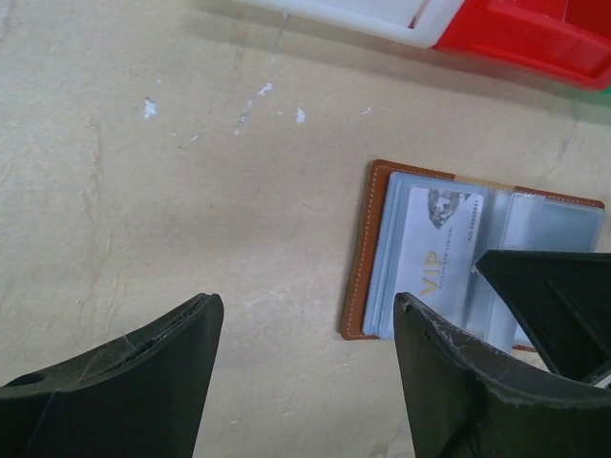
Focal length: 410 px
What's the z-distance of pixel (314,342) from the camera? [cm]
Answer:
~23.4 cm
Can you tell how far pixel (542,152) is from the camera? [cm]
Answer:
~26.3 cm
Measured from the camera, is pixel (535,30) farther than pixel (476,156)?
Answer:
no
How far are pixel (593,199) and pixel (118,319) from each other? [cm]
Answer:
~31.5 cm
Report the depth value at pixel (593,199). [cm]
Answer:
~28.4 cm
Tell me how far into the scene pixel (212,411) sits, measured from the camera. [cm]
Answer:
~22.2 cm
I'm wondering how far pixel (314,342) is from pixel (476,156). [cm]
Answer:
~14.9 cm
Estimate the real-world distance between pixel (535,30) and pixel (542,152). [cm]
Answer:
~9.7 cm
